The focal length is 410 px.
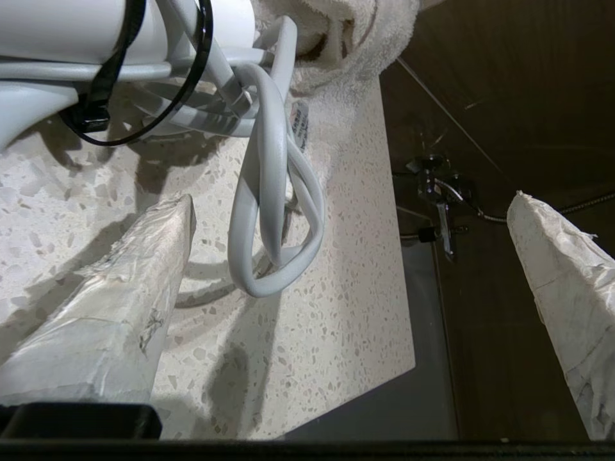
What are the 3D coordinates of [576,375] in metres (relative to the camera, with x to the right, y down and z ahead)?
(0.060, 0.032, 0.090)

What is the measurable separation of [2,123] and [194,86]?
46mm

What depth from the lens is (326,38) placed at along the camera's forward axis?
0.219 metres

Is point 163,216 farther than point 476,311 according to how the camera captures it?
No

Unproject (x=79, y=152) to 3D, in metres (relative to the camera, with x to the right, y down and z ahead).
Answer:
(-0.072, -0.024, 0.133)

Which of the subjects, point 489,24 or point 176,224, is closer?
point 176,224

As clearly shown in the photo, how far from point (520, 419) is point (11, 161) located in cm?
121.8

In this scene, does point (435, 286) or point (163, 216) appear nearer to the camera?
point (163, 216)

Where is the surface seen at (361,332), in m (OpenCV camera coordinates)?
(0.034, 0.064, 0.259)

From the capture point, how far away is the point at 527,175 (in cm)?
85.6

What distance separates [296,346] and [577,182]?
0.981 m

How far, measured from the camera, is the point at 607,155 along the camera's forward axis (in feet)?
2.476

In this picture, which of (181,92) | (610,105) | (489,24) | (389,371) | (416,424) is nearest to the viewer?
(181,92)

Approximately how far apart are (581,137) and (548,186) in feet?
1.076

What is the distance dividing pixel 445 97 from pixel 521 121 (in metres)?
0.161

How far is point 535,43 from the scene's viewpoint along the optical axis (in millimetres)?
393

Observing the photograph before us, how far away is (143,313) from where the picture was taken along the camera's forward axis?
0.278 ft

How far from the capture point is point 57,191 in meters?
0.125

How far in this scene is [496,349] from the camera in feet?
3.560

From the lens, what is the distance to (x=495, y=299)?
3.612ft

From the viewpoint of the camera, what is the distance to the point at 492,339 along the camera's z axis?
1.093 metres

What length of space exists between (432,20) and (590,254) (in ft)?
1.034

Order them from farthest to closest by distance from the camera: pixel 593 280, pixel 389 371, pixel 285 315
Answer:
pixel 389 371 > pixel 285 315 > pixel 593 280
